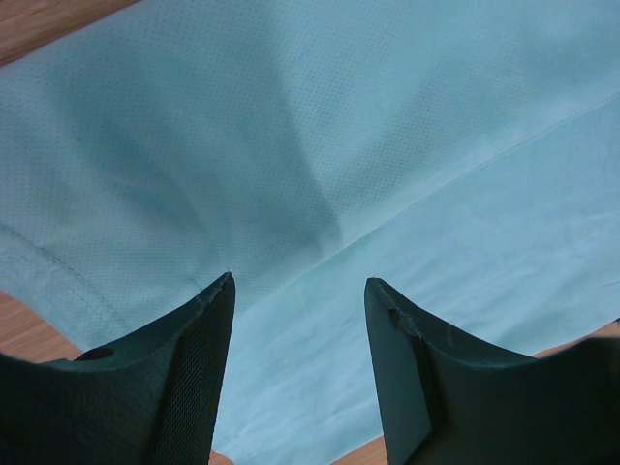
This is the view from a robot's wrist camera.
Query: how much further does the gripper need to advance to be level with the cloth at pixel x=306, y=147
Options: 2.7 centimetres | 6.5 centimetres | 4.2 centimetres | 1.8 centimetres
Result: 4.2 centimetres
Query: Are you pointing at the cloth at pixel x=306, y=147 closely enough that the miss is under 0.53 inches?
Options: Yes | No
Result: No
